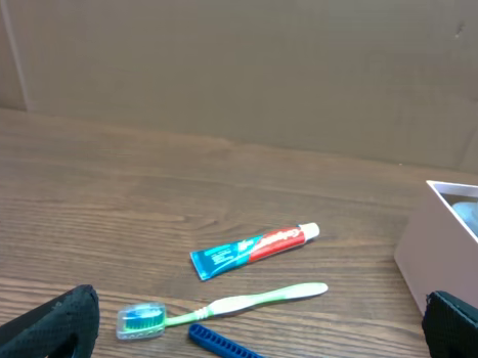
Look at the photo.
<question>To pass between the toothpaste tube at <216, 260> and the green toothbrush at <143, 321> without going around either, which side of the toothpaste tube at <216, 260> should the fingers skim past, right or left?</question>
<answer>left</answer>
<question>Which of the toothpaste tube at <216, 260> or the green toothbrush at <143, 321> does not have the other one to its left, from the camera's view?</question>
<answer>the green toothbrush</answer>
